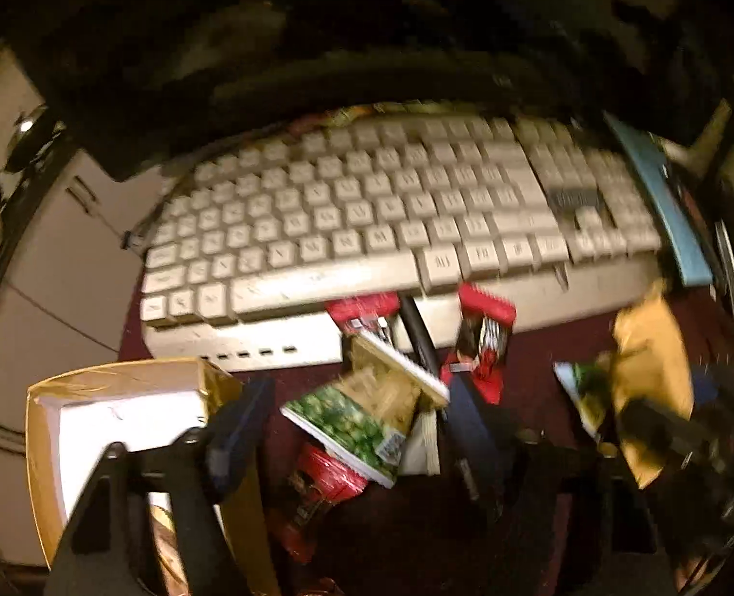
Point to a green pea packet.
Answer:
(358, 421)

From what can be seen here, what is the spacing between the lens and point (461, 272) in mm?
154

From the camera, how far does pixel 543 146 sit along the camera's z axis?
6.83 inches

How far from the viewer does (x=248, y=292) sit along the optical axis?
15.3cm

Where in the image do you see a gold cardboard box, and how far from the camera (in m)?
[121,398], 0.145 m

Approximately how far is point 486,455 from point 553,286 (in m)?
0.131

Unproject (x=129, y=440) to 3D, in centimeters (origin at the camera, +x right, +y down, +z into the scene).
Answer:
(-15.9, 9.6, 13.5)

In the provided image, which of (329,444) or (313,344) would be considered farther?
(313,344)

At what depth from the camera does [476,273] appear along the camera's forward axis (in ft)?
0.498

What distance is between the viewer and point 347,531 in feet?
0.372

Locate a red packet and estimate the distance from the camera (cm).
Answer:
(484, 344), 13.6 cm

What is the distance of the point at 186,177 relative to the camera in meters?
0.181

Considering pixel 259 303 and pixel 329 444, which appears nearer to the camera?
pixel 329 444

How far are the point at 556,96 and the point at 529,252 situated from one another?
0.161 metres

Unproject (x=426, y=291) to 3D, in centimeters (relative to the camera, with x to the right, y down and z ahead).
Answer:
(3.1, -0.4, 15.5)

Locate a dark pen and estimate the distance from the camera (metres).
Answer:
[419,335], 0.145 metres

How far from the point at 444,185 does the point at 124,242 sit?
248mm

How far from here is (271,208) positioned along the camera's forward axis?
170 mm

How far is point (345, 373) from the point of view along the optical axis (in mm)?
149

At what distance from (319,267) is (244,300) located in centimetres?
4.5

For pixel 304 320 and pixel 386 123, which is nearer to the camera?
pixel 304 320
